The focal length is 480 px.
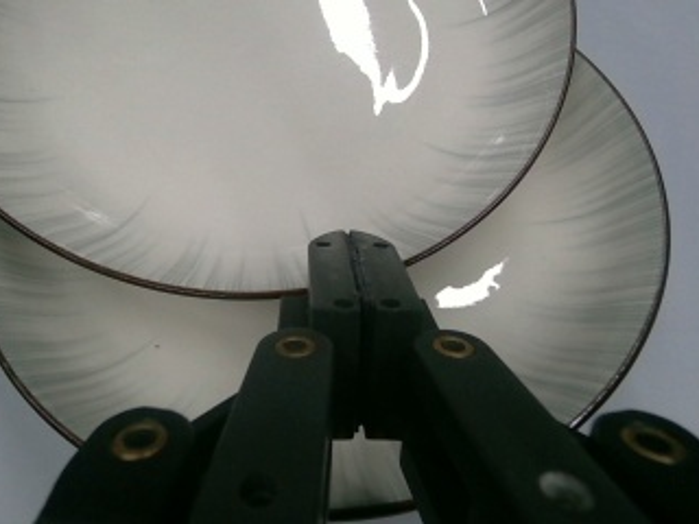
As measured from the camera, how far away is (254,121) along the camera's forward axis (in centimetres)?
16.2

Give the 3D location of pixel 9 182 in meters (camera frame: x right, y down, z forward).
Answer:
(-0.089, -0.021, 0.117)

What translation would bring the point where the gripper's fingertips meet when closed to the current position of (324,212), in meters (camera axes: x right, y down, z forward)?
(-0.007, -0.022, 0.034)

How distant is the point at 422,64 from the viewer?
0.17m

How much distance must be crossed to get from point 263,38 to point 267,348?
14.1cm

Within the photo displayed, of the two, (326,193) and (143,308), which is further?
(326,193)

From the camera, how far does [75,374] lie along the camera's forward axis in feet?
0.33

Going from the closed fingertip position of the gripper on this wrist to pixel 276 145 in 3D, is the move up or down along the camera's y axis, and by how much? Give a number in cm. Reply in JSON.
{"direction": "up", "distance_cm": 4.6}

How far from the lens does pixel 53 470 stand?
4.67 inches

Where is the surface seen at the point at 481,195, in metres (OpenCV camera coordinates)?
(0.036, -0.018, 0.132)

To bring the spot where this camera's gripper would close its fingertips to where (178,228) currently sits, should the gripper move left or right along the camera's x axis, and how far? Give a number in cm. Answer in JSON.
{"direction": "left", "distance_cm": 5.1}

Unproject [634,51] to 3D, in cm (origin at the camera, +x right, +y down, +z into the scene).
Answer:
(12.2, -9.1, 21.4)

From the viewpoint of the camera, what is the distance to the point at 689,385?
139mm

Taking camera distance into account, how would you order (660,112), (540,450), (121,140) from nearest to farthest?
(540,450)
(121,140)
(660,112)

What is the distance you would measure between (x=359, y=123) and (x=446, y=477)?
0.412 ft

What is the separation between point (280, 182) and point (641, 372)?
0.391 feet

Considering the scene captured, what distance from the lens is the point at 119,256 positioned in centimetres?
12.3

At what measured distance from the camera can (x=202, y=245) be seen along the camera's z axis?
0.445ft

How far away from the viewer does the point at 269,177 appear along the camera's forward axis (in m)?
0.15

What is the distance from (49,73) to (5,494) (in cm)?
12.3

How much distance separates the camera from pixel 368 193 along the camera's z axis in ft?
0.49

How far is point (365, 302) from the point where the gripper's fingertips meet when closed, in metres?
0.03

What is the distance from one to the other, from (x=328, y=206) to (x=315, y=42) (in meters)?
0.07

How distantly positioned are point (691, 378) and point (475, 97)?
103 millimetres

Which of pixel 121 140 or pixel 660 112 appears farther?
pixel 660 112

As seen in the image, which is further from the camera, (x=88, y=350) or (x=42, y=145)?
(x=42, y=145)

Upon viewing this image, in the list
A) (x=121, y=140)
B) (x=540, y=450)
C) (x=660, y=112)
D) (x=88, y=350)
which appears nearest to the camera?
(x=540, y=450)
